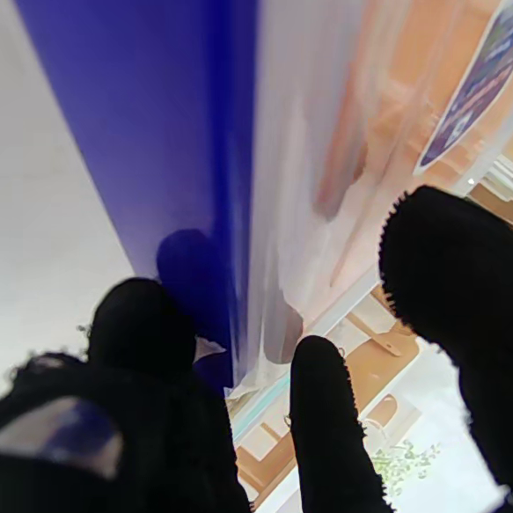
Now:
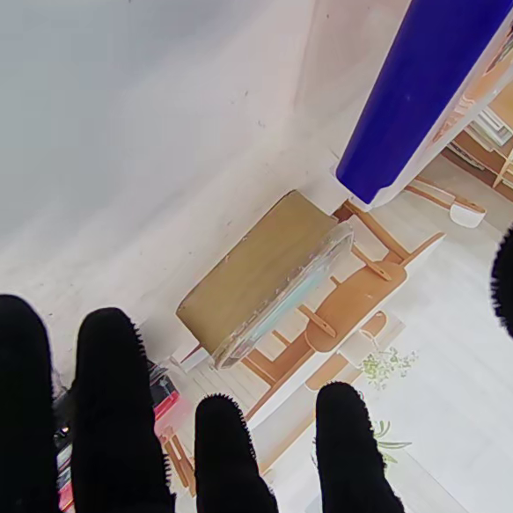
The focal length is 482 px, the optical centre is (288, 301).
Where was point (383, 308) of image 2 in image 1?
[392, 391]
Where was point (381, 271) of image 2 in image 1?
[389, 345]
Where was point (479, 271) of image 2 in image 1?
hidden
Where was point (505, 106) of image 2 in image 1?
out of view
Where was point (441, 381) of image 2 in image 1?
[470, 483]
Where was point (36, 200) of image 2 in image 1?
out of view
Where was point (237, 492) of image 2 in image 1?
moved
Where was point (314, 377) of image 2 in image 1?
hidden
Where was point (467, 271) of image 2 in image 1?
hidden
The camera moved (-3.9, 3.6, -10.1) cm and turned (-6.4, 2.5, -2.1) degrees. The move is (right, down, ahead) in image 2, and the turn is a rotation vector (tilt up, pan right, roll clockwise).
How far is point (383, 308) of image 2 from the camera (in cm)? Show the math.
Same point in image 1: (392, 391)
Lens distortion: small
With the camera's turn undone = (392, 391) rotated by (6.4, -2.5, 2.1) degrees = (367, 339)
Shift in y = 339 − 308 = 31 px
Pixels from centre = 339 − 301 = 38 px
Depth = (focal length × move down − pixels from centre × move ahead) / shift = (482 × 3.6 − 38 × (-10.1)) / 31 = (1735.2 − (-383.8)) / 31 = 2119 / 31 = 68.4 cm
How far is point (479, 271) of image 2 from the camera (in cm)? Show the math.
Same point in image 1: hidden, so can't triangulate
Depth ≈ 70.8 cm
